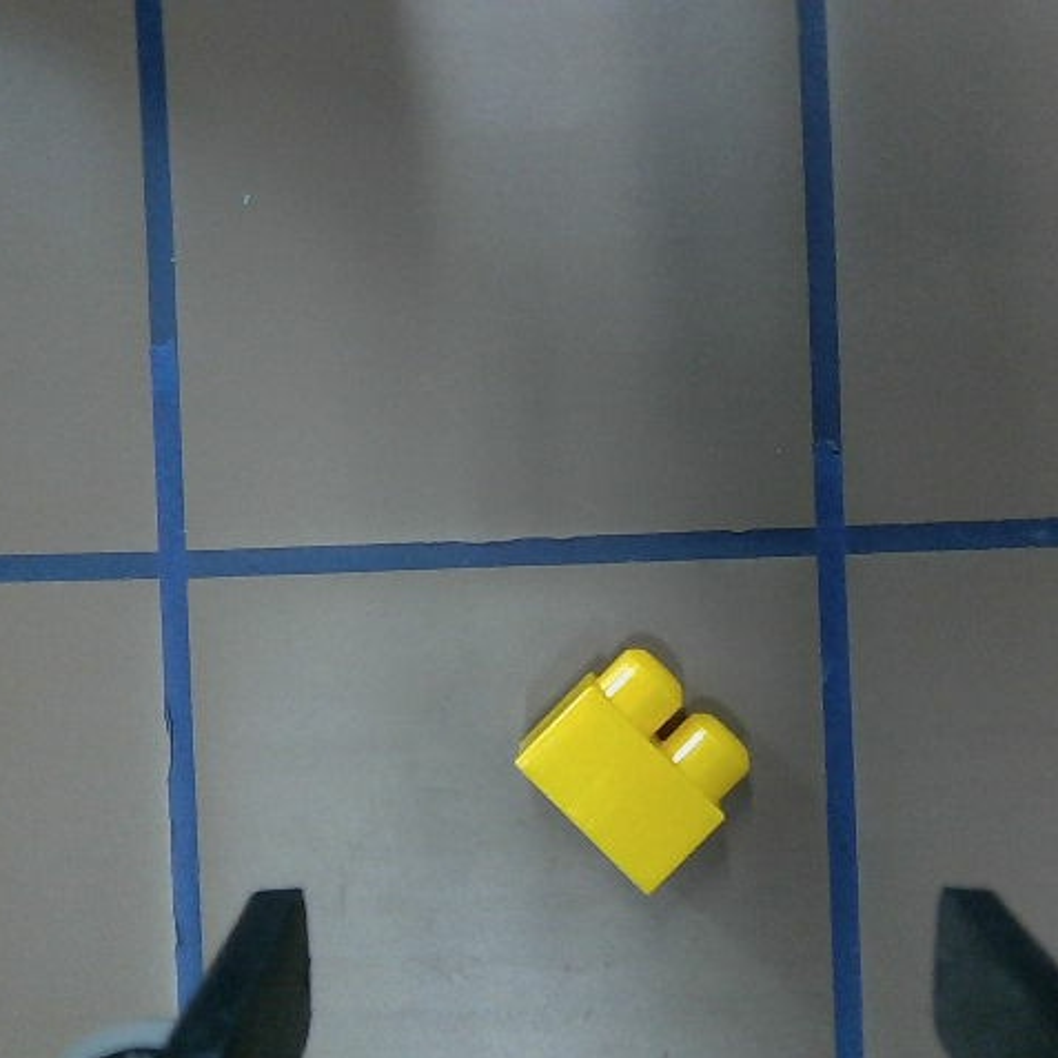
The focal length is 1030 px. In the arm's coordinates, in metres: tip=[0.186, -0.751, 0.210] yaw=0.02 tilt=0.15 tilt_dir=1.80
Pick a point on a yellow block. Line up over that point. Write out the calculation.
Yellow block: pixel (639, 792)
Spot straight below the gripper: (610, 728)
Error right in the image ≈ 0.009 m
Error up in the image ≈ -0.021 m
Image right, in the arm's axes = (cos(yaw), sin(yaw)) = (cos(0.02), sin(0.02)) = (1.000, 0.020)
Image up, in the arm's axes = (-sin(yaw), cos(yaw)) = (-0.020, 1.000)
Move = error right · image right + error up · image up = 0.009 · (1.000, 0.020) + (-0.021) · (-0.020, 1.000) = (0.009, -0.021) m
Target = tip + move = (0.186, -0.751) + (0.009, -0.021) = (0.195, -0.772) m
Length of the move = √(0.009² + (-0.021)²) = 0.023 m
Lined up before moving (within 0.02 m)? 0.023 ≥ 0.02, so no
